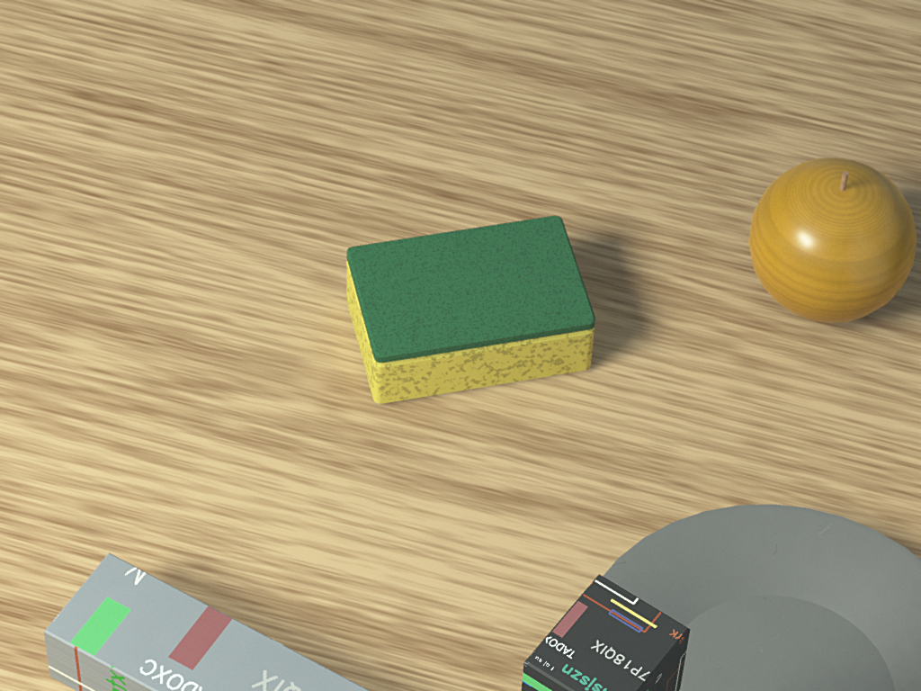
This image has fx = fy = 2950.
<question>Where along the depth axis is the sponge at (x=469, y=309), counting from the camera? Answer in a sentence.</question>
<answer>The sponge at (x=469, y=309) appears at a camera distance of 4.2 ft.</answer>
<question>Which is closest to the camera between the spot at pixel (x=323, y=147) and the spot at pixel (x=334, y=689)? Answer in a sentence.</question>
<answer>In the depth comparison of the spot at pixel (x=323, y=147) and the spot at pixel (x=334, y=689), the closer one is the spot at pixel (x=334, y=689).</answer>
<question>Compute the depth of the spot at pixel (x=594, y=274) in camera coordinates. Answer in a sentence.</question>
<answer>The photo places the spot at pixel (x=594, y=274) at a depth of 4.4 ft.</answer>
<question>For the log: distance between the spot at pixel (x=379, y=301) and the spot at pixel (x=334, y=689)? Answer in a sentence.</question>
<answer>Measured point to point, the spot at pixel (x=379, y=301) and the spot at pixel (x=334, y=689) are 0.7 ft apart.</answer>
<question>Can you tell how far the spot at pixel (x=684, y=518) is from the camera? Answer in a sentence.</question>
<answer>The camera is separated from the spot at pixel (x=684, y=518) by 4.1 ft.</answer>
<question>Compute the depth of the spot at pixel (x=898, y=665) in camera coordinates. Answer in a sentence.</question>
<answer>Relative to the camera, the spot at pixel (x=898, y=665) sits at a depth of 4.0 ft.</answer>
